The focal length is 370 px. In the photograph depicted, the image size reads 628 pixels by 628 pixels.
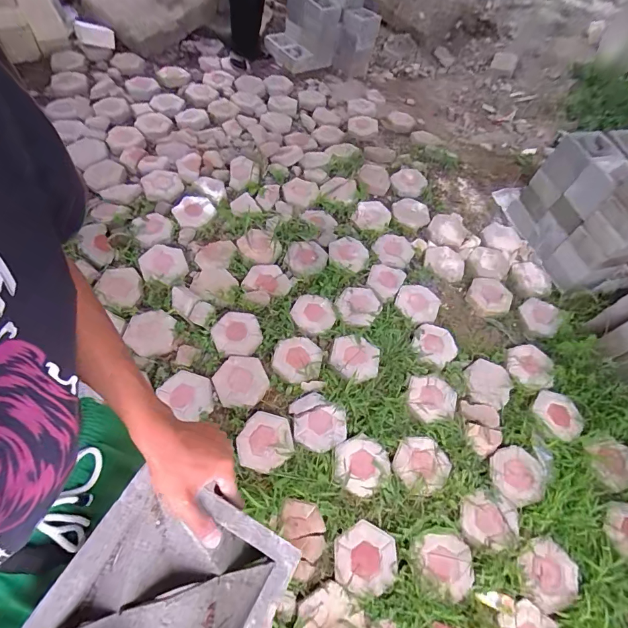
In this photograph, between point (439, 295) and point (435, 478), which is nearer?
point (435, 478)

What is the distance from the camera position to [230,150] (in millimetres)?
2036

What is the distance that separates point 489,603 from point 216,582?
1132 mm

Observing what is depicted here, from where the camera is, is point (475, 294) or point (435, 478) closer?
point (435, 478)

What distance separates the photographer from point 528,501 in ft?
4.23

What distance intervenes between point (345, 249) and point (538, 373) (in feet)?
3.28

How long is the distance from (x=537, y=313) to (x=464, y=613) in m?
1.23

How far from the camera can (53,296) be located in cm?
25.8

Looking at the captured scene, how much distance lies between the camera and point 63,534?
1.343 feet

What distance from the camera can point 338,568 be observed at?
116.7 cm

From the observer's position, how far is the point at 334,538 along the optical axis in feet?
3.95

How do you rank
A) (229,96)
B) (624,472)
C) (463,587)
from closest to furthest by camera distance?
(463,587), (624,472), (229,96)

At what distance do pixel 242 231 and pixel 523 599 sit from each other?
1.74 metres

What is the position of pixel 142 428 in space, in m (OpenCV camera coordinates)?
(-0.179, 0.119, 0.386)

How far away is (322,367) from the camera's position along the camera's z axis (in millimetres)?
1502

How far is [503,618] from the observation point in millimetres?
1110

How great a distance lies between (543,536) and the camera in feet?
4.04

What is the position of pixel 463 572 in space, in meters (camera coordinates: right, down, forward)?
(0.467, 0.808, 1.160)

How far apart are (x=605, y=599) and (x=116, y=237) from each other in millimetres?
2248

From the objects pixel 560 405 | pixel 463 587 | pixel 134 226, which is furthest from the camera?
pixel 134 226

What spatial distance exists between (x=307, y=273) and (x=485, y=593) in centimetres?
131.9

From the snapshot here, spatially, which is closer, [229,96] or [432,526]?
[432,526]

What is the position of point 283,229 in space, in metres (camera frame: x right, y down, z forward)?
(-0.150, -0.410, 1.805)
